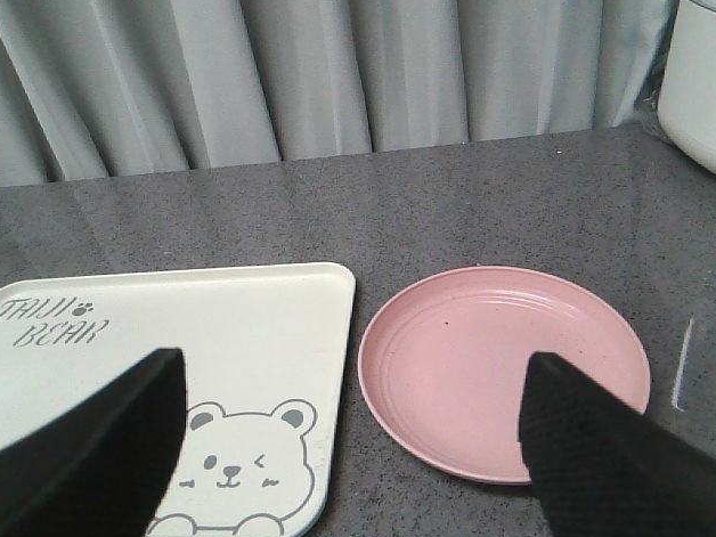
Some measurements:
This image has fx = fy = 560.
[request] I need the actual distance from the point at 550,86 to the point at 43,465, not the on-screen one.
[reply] 72.5 cm.
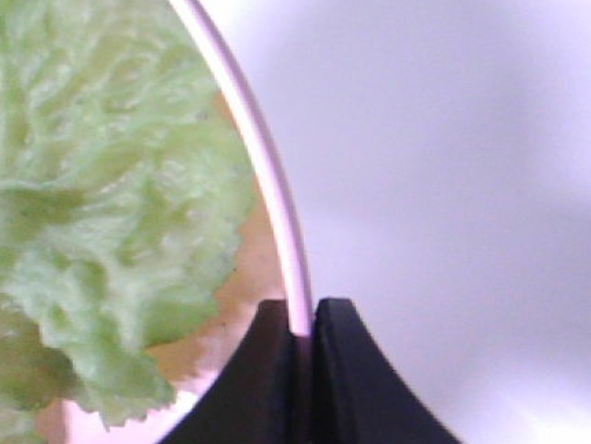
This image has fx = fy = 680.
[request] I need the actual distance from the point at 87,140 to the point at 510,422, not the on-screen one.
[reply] 14.8 cm.
